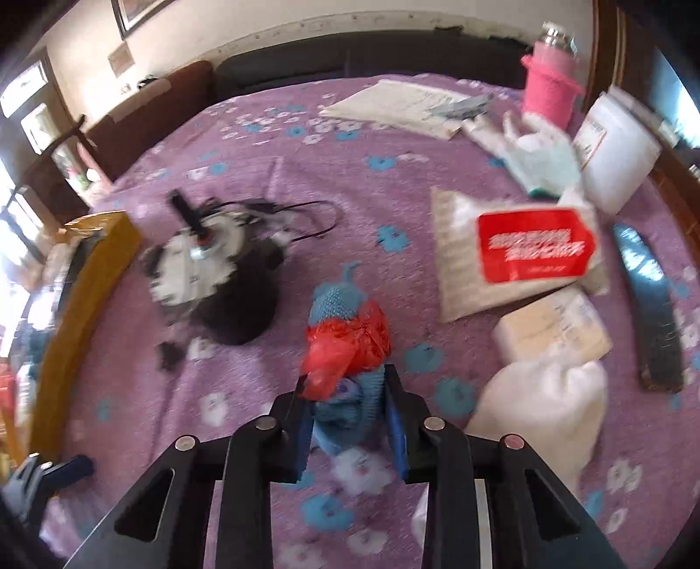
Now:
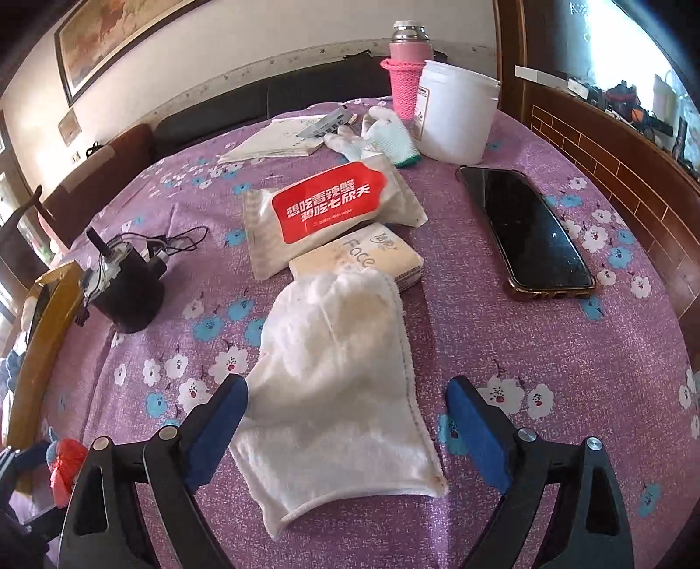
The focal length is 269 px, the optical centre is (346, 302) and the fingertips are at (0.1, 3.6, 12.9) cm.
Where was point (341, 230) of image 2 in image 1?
[547, 288]
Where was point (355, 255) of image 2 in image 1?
[565, 329]
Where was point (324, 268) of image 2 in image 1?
[542, 340]
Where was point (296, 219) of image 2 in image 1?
[499, 254]
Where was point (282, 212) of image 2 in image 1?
[486, 239]
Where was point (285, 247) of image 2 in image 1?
[483, 287]
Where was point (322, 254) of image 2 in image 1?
[536, 318]
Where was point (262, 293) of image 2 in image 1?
[447, 341]
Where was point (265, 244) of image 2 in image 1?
[457, 272]
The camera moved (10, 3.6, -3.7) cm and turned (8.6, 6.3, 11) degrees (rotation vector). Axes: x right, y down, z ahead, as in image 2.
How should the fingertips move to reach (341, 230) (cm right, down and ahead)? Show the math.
In image 1: (547, 288)
Lens distortion: too large to triangulate
Estimated depth ≈ 16.8 cm
Right of the camera = (x - centre x) × depth / focal length = (341 - 346) × 16.8 / 269 = -0.3 cm
Down from the camera = (y - centre y) × depth / focal length = (230 - 302) × 16.8 / 269 = -4.5 cm
Offset = (right, down, depth) - fingertips = (-0.3, -4.5, 16.8) - (0.1, 3.6, 12.9) = (-0.4, -8.1, 3.9) cm
If I closed now, would that point be between the fingertips? no
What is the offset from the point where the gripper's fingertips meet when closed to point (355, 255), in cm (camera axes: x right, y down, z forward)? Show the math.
In image 1: (565, 329)
Lens distortion: too large to triangulate
Estimated depth ≈ 15.3 cm
Right of the camera = (x - centre x) × depth / focal length = (355 - 346) × 15.3 / 269 = 0.5 cm
Down from the camera = (y - centre y) × depth / focal length = (255 - 302) × 15.3 / 269 = -2.7 cm
Offset = (right, down, depth) - fingertips = (0.5, -2.7, 15.3) - (0.1, 3.6, 12.9) = (0.4, -6.3, 2.4) cm
If I closed now, would that point be between the fingertips? no
